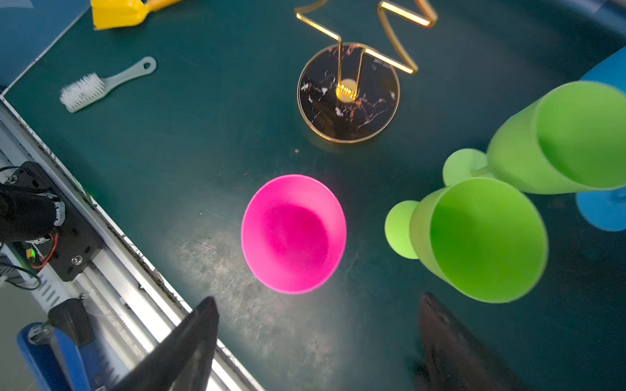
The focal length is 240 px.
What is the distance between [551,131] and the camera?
23.0cm

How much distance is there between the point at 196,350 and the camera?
0.280ft

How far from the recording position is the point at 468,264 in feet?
0.733

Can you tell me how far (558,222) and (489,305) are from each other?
0.146 m

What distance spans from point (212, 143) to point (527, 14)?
1.823 feet

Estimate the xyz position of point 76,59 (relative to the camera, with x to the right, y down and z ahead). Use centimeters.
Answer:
(-44.3, -23.8, 42.2)

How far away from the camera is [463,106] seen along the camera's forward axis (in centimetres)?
35.6

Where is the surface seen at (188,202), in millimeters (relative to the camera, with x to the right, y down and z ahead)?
(-195, 8, 375)

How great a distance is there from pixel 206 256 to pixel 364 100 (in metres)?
0.323

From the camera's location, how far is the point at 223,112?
38.6 cm

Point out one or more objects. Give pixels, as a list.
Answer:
- gold wire wine glass rack [348, 96]
- pink wine glass [293, 233]

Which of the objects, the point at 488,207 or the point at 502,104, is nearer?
the point at 488,207

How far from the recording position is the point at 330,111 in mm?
351

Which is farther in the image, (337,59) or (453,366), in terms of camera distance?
(337,59)

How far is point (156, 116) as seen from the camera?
39.6 centimetres

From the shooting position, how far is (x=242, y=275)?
0.356m

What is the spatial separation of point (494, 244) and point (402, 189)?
0.483 feet

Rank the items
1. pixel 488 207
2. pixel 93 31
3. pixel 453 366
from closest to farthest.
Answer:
pixel 453 366 → pixel 488 207 → pixel 93 31
